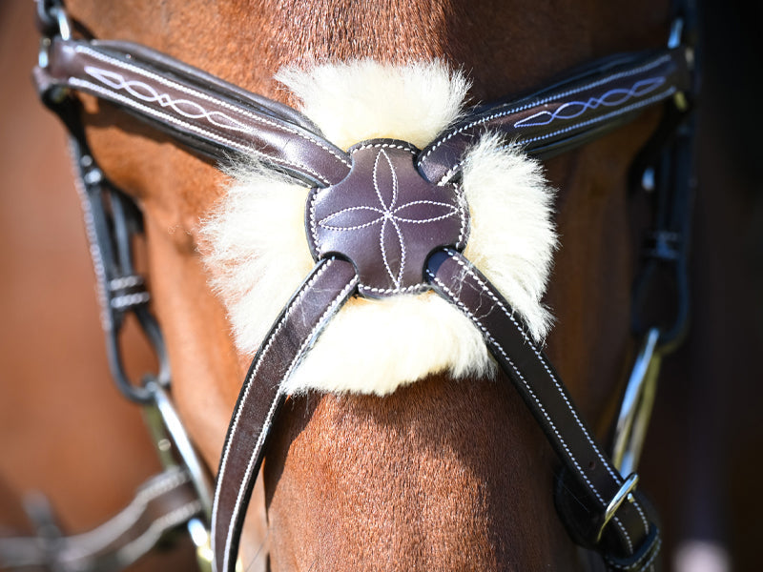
Prompt: What's the white fleece pad at (394, 323)'s width?
(1) 5 in
(2) 3 in
(3) 1 in
Response: 1

Prompt: How big is the metal ring at (179, 443) along its longest side?
(1) 2 in
(2) 9 in
(3) 3 in
(4) 5 in
Response: 3

Prompt: Which one is less deep in the scene, the metal ring at (179, 443) or the white fleece pad at (394, 323)?
(1) the metal ring
(2) the white fleece pad
Response: 2

